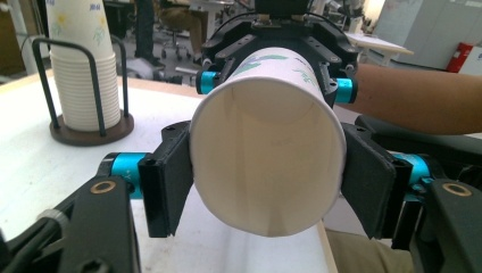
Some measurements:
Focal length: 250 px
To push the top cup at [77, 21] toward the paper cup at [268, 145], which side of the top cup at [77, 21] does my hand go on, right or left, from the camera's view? Left.
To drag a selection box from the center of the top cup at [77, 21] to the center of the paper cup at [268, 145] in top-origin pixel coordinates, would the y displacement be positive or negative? Positive.
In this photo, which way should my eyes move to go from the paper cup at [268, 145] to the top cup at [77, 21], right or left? Left.
